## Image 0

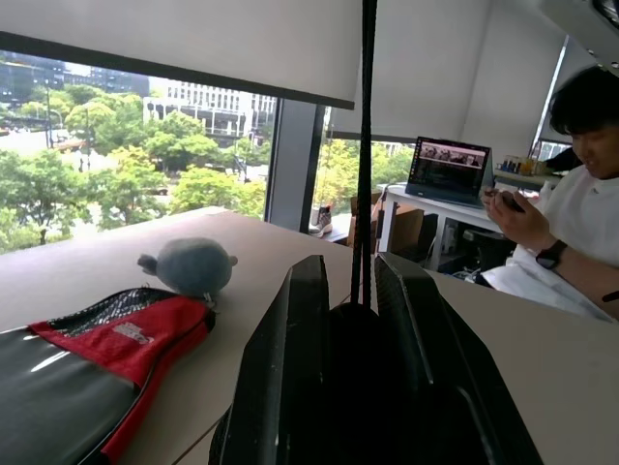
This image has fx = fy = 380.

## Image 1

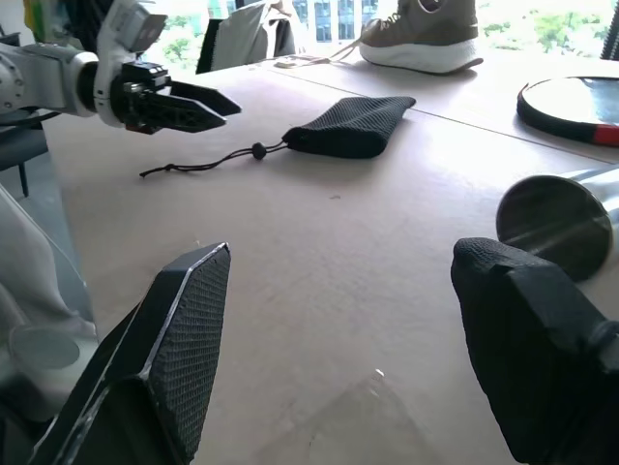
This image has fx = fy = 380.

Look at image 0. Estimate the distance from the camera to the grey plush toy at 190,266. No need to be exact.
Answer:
40 cm
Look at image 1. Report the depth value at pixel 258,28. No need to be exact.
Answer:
97 cm
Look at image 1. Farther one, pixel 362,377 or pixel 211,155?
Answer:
Pixel 211,155
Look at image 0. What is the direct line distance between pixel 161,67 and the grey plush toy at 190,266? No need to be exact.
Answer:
44 cm
